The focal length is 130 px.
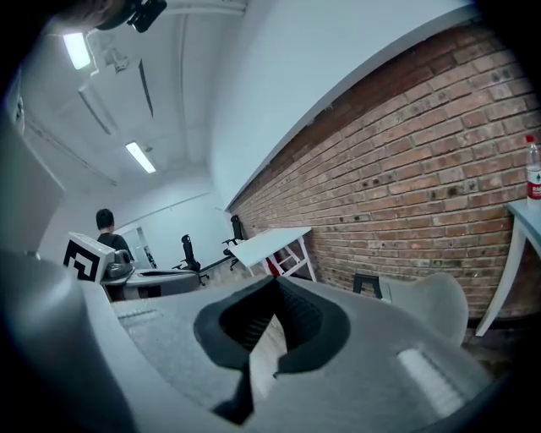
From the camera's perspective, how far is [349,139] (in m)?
0.551

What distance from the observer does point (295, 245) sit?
1363 millimetres

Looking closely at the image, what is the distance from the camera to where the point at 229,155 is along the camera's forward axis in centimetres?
166.3

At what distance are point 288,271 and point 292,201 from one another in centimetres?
60.1

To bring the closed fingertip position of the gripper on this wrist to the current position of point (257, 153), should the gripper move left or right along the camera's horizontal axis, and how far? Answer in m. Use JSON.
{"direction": "left", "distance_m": 0.129}

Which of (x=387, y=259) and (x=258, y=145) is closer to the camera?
(x=387, y=259)

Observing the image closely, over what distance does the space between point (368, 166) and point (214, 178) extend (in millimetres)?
3389

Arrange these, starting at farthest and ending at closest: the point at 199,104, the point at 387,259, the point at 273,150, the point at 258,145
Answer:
the point at 199,104 → the point at 258,145 → the point at 273,150 → the point at 387,259

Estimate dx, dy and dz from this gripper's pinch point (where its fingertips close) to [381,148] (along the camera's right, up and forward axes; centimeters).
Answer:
(50.8, 35.3, 33.8)

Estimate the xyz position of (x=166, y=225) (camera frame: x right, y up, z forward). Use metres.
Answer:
(-2.927, -0.326, 2.943)

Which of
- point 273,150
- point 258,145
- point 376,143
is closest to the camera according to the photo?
point 376,143

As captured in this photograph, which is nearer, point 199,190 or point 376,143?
point 376,143

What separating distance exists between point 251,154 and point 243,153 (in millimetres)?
200

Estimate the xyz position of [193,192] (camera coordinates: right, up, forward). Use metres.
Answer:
(-2.304, 0.615, 3.330)

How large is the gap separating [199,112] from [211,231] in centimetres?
292.1

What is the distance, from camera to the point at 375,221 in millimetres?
589

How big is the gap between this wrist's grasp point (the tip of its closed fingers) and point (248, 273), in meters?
2.542

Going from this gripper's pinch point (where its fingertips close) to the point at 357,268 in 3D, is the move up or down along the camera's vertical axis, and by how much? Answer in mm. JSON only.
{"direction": "down", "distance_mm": 341}

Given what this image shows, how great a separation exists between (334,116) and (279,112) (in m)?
0.339

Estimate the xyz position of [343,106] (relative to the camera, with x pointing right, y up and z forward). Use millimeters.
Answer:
(363, 551, 489)

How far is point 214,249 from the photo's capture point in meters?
3.422

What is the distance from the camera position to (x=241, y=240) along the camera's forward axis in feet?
9.448

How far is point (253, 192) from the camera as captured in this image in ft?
5.843

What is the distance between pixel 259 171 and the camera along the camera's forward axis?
4.310 feet

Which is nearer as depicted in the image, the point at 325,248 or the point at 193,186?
the point at 325,248

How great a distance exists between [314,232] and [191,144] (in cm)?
329.5

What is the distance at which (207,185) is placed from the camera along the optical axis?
3.518 metres
